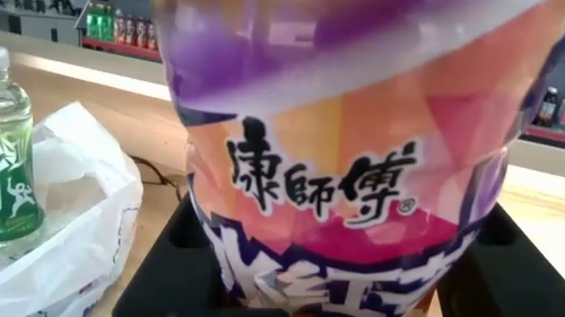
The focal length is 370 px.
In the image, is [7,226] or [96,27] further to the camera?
[96,27]

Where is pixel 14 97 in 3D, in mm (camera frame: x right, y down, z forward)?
(-257, -59, 361)

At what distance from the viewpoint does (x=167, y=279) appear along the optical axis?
0.076 m

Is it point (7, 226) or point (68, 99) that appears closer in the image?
point (7, 226)

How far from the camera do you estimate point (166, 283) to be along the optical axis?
0.075 m

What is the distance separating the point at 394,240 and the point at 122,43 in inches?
91.05

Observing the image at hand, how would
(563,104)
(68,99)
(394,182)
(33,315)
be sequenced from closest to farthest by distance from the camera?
(394,182) → (33,315) → (68,99) → (563,104)

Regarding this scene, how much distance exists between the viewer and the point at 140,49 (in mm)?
2091

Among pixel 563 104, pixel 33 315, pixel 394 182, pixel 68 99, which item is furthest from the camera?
pixel 563 104

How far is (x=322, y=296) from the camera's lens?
7.0cm

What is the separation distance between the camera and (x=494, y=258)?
0.076 metres

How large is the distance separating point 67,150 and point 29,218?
0.079 meters

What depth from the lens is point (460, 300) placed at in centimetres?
8.1

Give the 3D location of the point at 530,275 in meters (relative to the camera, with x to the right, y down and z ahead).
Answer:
(0.051, 0.024, 0.073)

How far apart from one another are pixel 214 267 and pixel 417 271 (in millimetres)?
41

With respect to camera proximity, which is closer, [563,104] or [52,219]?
[52,219]

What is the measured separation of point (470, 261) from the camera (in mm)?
78

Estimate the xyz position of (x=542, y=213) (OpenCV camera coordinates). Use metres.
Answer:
(0.313, 0.067, 0.422)

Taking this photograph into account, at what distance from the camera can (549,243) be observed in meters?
0.435

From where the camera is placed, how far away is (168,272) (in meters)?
0.077

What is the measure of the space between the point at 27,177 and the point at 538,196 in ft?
1.847

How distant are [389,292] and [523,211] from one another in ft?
1.488

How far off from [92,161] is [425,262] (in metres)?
0.419
